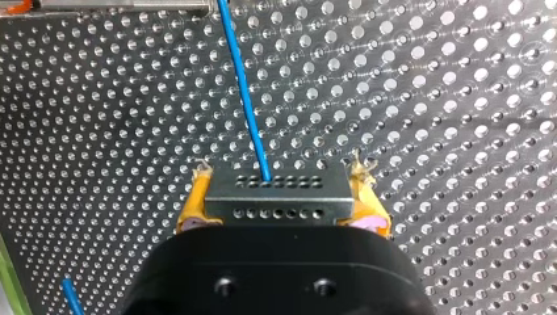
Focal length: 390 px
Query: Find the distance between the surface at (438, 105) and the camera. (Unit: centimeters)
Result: 28.5
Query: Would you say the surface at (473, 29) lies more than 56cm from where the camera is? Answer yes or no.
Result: No
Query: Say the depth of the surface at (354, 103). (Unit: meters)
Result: 0.305
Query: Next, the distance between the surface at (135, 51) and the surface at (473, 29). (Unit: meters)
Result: 0.273
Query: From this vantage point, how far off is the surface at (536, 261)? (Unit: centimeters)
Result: 30.1
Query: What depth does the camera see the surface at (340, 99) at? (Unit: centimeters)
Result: 30.7
